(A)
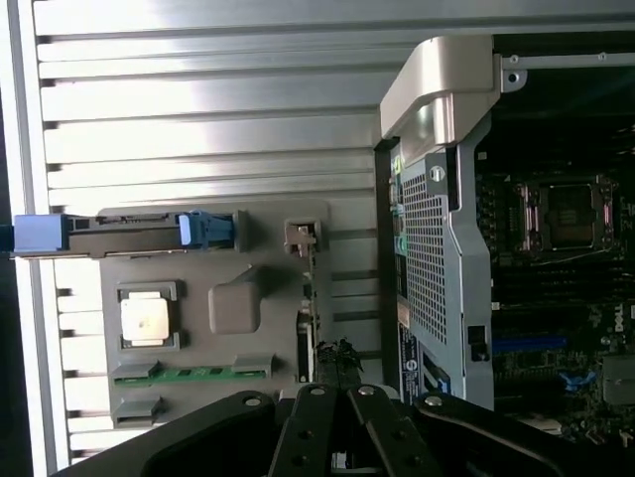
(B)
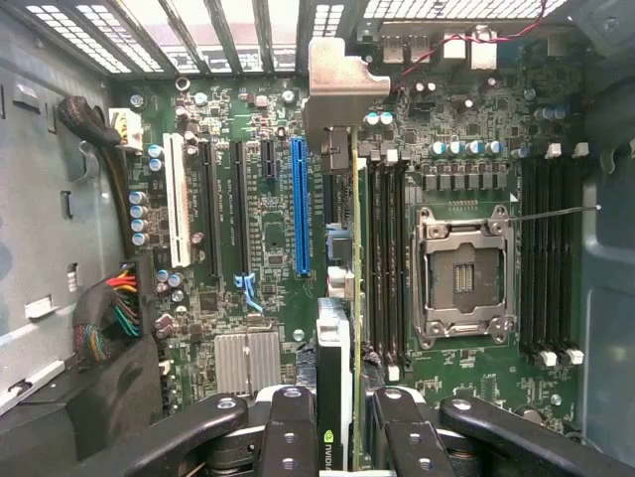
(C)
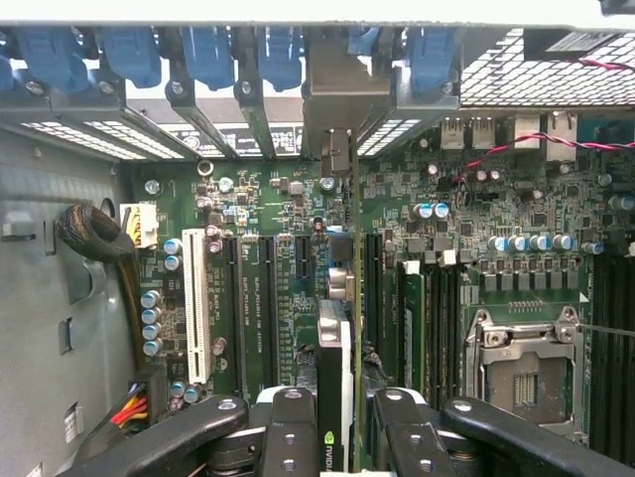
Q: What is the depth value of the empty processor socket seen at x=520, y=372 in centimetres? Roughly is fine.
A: The distance between the lens and the empty processor socket seen at x=520, y=372 is 24 cm.
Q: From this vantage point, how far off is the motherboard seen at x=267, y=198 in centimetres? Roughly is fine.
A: The distance from the camera to the motherboard seen at x=267, y=198 is 23 cm.
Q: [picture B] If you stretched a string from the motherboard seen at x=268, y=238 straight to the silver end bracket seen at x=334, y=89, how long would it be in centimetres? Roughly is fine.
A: The distance of the motherboard seen at x=268, y=238 from the silver end bracket seen at x=334, y=89 is about 16 cm.
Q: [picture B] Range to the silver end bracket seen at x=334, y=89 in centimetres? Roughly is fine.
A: The z-distance from the camera to the silver end bracket seen at x=334, y=89 is 12 cm.
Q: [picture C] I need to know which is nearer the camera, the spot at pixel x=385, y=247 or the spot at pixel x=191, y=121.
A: From the camera's viewpoint, the closer of the spot at pixel x=385, y=247 and the spot at pixel x=191, y=121 is the spot at pixel x=191, y=121.
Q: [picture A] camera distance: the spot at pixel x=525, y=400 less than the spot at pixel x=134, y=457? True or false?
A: False.
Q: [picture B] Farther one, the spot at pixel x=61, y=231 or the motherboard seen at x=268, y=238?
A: Seen from the camera, of the spot at pixel x=61, y=231 and the motherboard seen at x=268, y=238 the further one is the motherboard seen at x=268, y=238.
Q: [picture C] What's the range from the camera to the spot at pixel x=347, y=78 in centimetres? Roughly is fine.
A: The depth of the spot at pixel x=347, y=78 is 12 cm.
